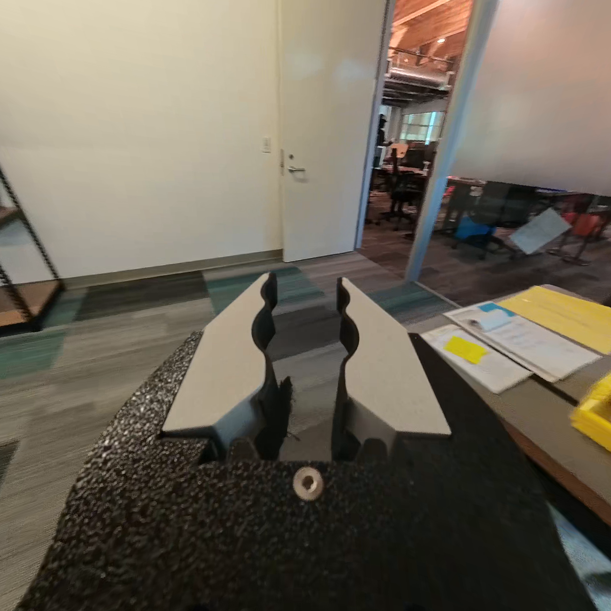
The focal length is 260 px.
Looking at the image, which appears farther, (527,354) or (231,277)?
(231,277)

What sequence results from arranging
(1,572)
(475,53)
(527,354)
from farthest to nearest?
(475,53)
(1,572)
(527,354)

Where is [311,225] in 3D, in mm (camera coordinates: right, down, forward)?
(62, -844, 2713)

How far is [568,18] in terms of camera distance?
1267 mm

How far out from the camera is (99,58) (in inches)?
64.28

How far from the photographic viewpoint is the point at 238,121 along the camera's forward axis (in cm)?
210.5

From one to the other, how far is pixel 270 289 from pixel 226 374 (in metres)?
0.05

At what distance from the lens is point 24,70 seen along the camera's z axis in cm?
153.2

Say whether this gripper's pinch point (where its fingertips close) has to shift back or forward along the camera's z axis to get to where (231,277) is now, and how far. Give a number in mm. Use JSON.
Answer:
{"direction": "forward", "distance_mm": 2304}

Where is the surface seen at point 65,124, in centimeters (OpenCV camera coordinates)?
(-159.9, -120.5, 170.4)

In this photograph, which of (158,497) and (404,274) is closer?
(158,497)

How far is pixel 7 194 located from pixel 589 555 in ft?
11.47

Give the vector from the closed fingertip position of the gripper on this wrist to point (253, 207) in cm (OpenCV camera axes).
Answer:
(-50.5, -93.9, 234.8)

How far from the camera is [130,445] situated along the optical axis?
59 mm

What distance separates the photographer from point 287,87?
2053 millimetres

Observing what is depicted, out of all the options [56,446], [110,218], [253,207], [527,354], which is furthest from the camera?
[253,207]

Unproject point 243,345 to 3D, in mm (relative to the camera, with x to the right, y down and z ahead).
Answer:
(-21, 14, 88)

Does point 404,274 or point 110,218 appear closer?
point 110,218

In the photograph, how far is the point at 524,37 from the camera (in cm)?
142.9

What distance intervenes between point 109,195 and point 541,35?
9.523ft

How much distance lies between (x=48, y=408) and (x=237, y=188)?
2026mm

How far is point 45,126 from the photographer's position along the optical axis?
5.488 feet

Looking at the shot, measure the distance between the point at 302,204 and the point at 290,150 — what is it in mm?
477

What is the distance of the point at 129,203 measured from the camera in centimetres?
206.2

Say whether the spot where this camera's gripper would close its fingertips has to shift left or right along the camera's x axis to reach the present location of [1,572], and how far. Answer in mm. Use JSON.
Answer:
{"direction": "left", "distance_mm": 900}

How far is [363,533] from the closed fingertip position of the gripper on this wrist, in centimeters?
12.2

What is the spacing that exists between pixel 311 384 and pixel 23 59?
2537 mm
